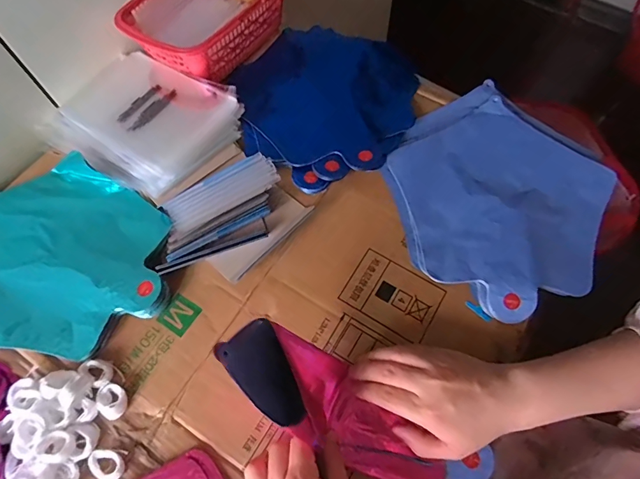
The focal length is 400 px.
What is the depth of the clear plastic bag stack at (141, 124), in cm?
47.9
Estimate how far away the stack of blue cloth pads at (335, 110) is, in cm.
50.2
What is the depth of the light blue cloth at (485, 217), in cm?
44.7
